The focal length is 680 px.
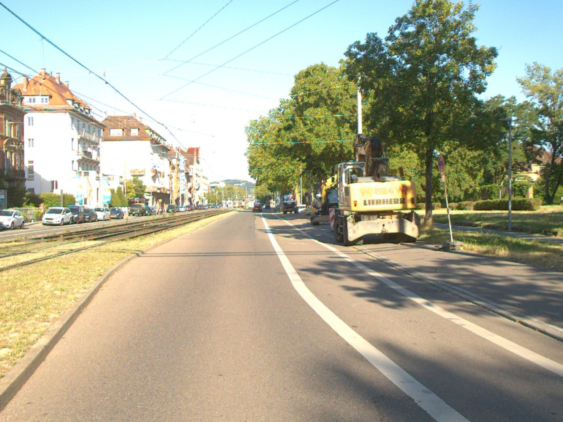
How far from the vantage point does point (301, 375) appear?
6.32 metres

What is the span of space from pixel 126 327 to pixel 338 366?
3.26 metres

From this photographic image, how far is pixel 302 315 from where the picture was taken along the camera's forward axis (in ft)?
32.6

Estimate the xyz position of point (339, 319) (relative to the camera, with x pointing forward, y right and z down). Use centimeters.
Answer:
(969, 81, 146)

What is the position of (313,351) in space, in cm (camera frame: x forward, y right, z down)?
(740, 35, 145)

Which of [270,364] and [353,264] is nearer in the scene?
[270,364]

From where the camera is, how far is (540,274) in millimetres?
14632

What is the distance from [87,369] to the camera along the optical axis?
257 inches

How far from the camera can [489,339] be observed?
27.3 ft

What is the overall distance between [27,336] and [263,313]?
12.4ft

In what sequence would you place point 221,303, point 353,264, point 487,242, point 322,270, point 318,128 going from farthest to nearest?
point 318,128 > point 487,242 > point 353,264 > point 322,270 > point 221,303

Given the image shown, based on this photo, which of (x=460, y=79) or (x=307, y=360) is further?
(x=460, y=79)

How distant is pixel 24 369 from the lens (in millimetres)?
5888

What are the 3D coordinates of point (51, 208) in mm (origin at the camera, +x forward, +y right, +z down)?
(75831, -25992, -204)

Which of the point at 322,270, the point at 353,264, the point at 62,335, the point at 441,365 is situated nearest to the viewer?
the point at 441,365

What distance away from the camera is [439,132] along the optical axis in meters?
30.9

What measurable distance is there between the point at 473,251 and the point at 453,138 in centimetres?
1034

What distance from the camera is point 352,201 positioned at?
2576 centimetres

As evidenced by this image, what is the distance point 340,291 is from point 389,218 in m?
13.8

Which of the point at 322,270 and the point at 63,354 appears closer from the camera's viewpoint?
the point at 63,354

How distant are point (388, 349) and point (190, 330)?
2501mm

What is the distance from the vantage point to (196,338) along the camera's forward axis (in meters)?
8.00

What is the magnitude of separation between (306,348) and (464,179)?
2863 inches
